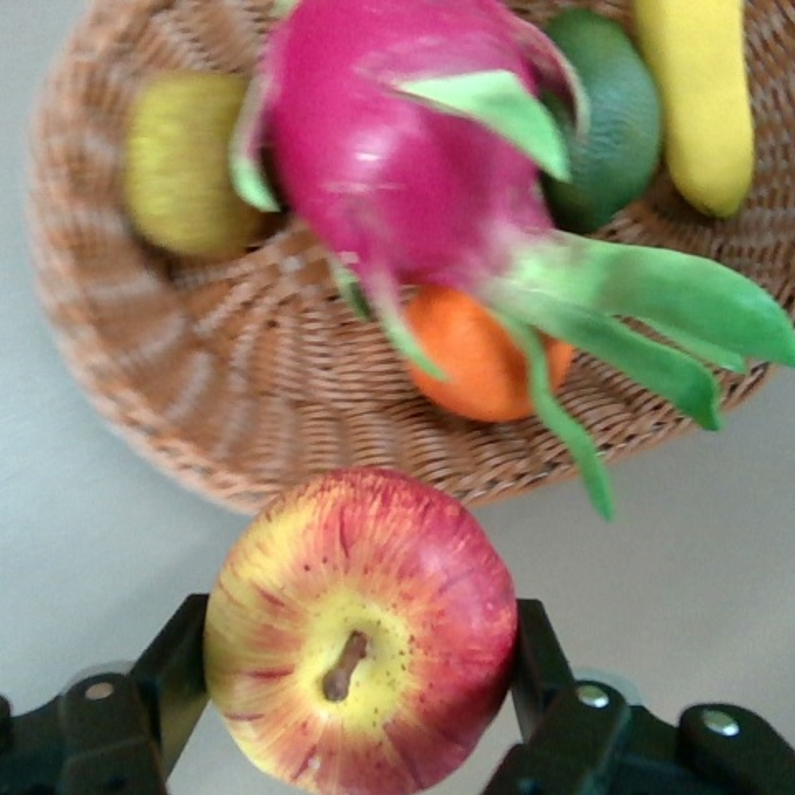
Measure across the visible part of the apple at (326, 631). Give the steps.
True size ≈ 6.4 cm
Opposite edges: (206, 631), (515, 631)
Apparent size = 515 − 206 = 309 px
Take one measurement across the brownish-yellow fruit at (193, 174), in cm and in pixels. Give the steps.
True size ≈ 6.4 cm
Opposite edges: (193, 72), (193, 254)
Apparent size = 254 − 72 = 182 px
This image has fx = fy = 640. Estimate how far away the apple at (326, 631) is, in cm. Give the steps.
Depth = focal length × true size / apparent size = 640 × 6.4 / 309 = 13.3 cm
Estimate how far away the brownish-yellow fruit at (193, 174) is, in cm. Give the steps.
Depth = focal length × true size / apparent size = 640 × 6.4 / 182 = 22.5 cm
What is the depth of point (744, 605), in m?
0.36
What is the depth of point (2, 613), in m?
0.31
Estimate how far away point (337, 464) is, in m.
0.26
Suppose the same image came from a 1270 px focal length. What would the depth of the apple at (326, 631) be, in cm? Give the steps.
Depth = focal length × true size / apparent size = 1270 × 6.4 / 309 = 26.3 cm
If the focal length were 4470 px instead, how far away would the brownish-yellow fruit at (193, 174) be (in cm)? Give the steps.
Depth = focal length × true size / apparent size = 4470 × 6.4 / 182 = 157.2 cm
